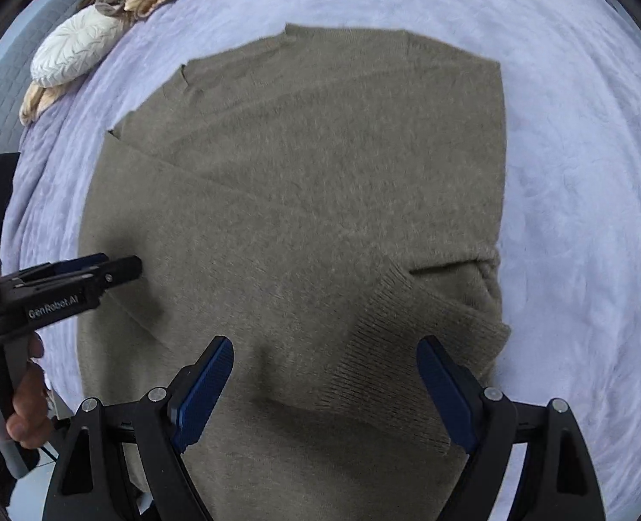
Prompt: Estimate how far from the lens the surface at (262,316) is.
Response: It's roughly 14.6 centimetres from the lens.

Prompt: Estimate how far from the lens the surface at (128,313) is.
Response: It's roughly 18.2 centimetres from the lens.

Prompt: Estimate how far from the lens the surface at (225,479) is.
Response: It's roughly 14.0 centimetres from the lens.

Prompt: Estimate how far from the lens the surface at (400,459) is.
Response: It's roughly 11.6 centimetres from the lens.

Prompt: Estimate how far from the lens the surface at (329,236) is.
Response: It's roughly 14.0 centimetres from the lens.

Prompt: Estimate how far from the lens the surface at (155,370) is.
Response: It's roughly 16.8 centimetres from the lens.

